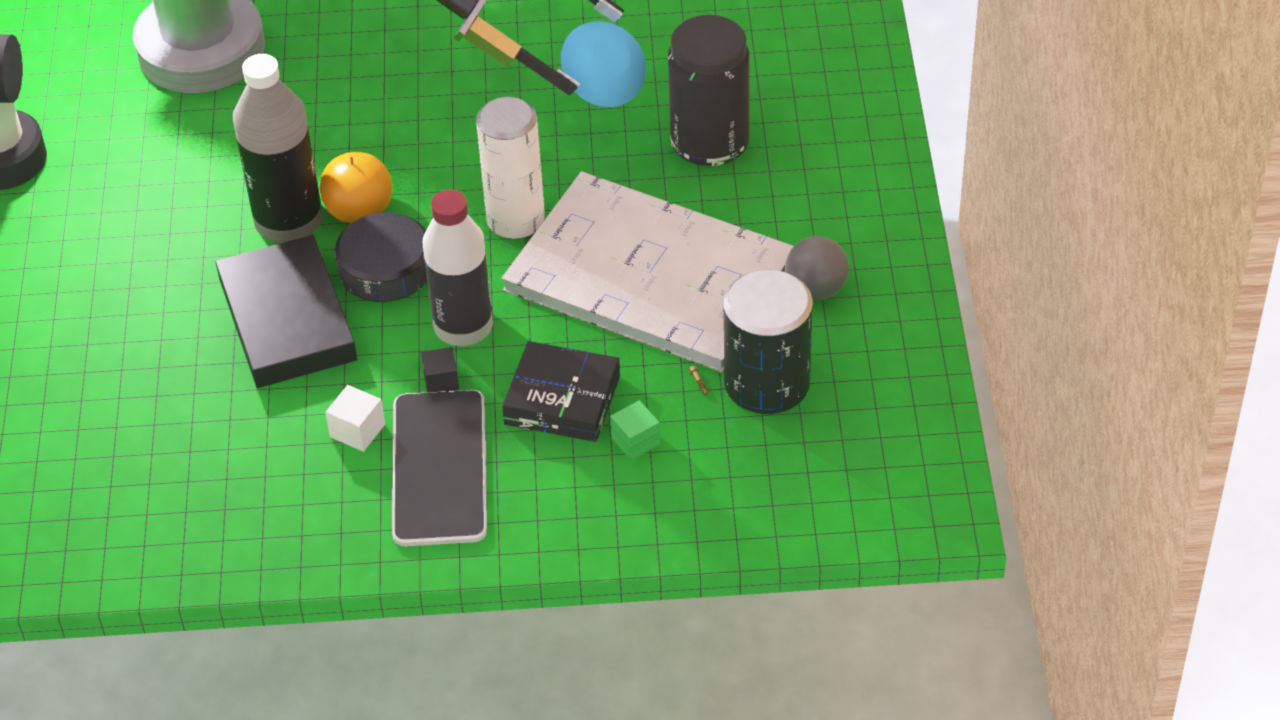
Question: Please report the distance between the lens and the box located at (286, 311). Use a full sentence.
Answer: The box located at (286, 311) sits 2.32 meters from the camera.

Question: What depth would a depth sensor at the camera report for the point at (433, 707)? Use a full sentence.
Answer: From the viewpoint of this photo, the point at (433, 707) is 2.88 meters away.

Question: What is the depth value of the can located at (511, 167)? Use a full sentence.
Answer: The depth at the can located at (511, 167) is 2.33 meters.

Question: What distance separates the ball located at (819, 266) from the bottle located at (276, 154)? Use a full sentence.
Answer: The distance from the ball located at (819, 266) to the bottle located at (276, 154) is 0.49 meters.

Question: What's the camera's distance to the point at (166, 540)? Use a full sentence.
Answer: The estimated depth of the point at (166, 540) from the camera is 2.19 meters.

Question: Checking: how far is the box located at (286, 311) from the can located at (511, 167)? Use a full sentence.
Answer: The Euclidean distance from the box located at (286, 311) to the can located at (511, 167) measures 0.23 meters.

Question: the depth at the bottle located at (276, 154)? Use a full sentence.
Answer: From where the picture was taken, the bottle located at (276, 154) is about 2.32 meters away.

